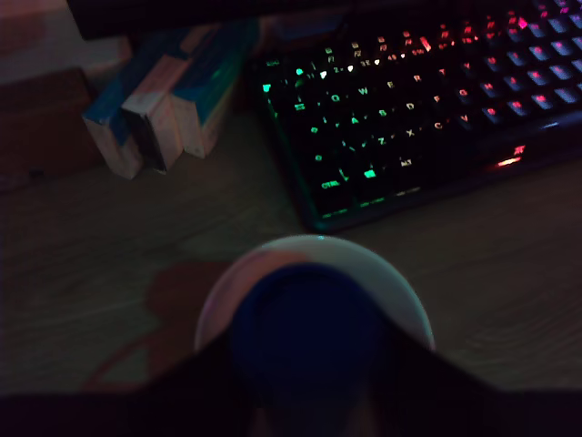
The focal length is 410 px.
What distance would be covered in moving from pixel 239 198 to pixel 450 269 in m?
0.14

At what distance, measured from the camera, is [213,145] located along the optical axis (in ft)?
0.92

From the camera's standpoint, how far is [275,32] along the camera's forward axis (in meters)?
0.29

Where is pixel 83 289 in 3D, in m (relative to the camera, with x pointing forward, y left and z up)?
(0.229, 0.117, -0.037)

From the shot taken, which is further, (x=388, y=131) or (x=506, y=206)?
(x=506, y=206)

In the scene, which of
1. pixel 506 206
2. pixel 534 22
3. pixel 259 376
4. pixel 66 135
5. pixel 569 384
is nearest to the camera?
pixel 259 376

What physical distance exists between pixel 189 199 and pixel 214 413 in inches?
7.77

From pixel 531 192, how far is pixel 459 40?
114 millimetres

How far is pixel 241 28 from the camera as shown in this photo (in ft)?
0.89

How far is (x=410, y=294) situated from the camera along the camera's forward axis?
151 millimetres

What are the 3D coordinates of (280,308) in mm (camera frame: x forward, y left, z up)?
(92, 3, -19)

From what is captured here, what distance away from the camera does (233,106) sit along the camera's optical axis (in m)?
0.29

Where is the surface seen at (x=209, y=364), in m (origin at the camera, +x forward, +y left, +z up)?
(0.088, 0.018, -0.030)

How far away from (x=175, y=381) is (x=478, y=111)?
0.805ft

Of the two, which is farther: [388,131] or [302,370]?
[388,131]

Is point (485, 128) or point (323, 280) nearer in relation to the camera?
point (323, 280)

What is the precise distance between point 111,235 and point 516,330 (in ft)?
0.78

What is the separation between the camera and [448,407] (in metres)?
0.06

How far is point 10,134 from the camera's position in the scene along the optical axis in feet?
0.74

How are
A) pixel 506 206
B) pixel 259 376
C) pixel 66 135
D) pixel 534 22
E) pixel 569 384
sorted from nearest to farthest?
pixel 259 376
pixel 569 384
pixel 66 135
pixel 506 206
pixel 534 22

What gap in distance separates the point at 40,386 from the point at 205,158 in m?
0.16

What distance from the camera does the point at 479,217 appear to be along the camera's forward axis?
263 mm

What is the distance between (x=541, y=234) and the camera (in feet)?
0.85
